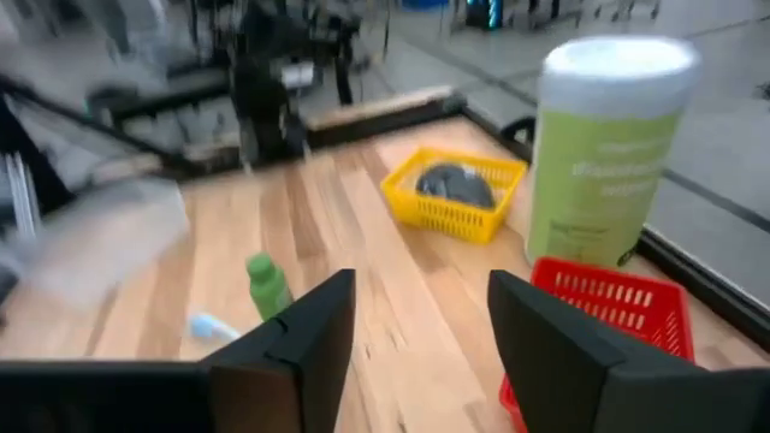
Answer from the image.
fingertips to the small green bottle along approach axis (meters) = 0.200
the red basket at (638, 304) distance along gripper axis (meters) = 0.189
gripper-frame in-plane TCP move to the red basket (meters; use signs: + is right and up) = [+0.206, -0.130]
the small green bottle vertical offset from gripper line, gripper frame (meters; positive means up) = -0.127
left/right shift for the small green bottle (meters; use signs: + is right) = -0.111
